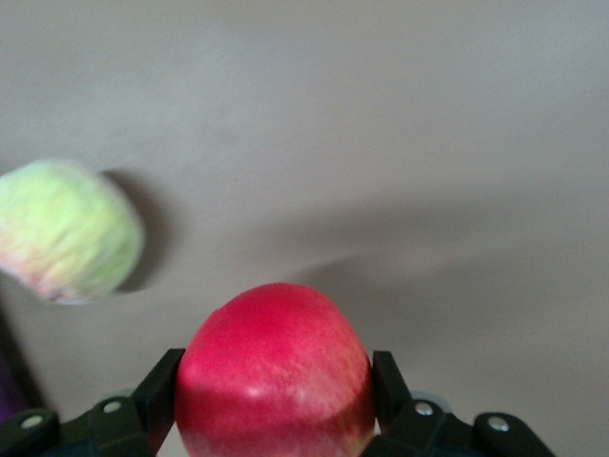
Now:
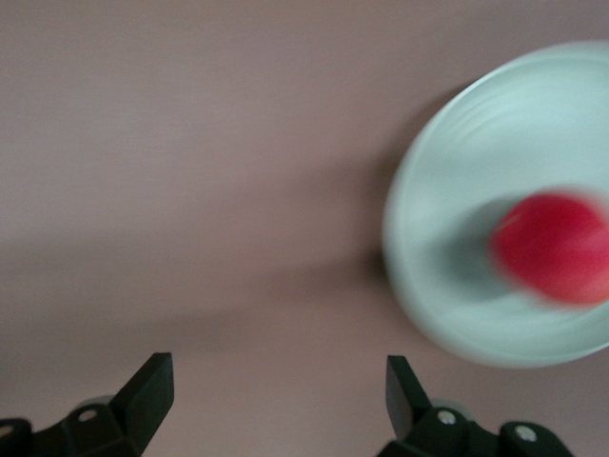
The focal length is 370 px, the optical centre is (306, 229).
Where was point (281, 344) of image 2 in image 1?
[583, 225]
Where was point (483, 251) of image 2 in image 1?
out of view
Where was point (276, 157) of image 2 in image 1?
out of view
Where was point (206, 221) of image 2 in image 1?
[520, 61]
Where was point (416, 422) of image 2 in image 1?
on the gripper
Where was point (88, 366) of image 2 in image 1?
[337, 261]
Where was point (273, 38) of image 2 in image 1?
out of view
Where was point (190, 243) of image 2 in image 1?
[496, 89]
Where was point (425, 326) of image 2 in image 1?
out of view
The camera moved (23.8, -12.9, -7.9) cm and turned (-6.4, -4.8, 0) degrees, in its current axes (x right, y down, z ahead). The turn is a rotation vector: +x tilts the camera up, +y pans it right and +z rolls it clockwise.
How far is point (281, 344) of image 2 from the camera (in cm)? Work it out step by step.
In image 1: (583, 225)
Lens distortion: small
Corrected for the turn = (583, 225) rotated by (6.4, 4.8, 0) degrees = (637, 182)
Disparity in x = 637 - 281 = 356 px
Pixels from centre = 637 - 306 = 331 px
Depth = (focal length * move right - pixels from centre * move ahead) / disparity = (370 * 23.8 - 331 * (-7.9)) / 356 = (8806 - (-2614.9)) / 356 = 11420.9 / 356 = 32.1 cm
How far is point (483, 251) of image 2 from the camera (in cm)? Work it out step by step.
In image 1: out of view, so can't triangulate
Depth by eye ~ 28.7 cm
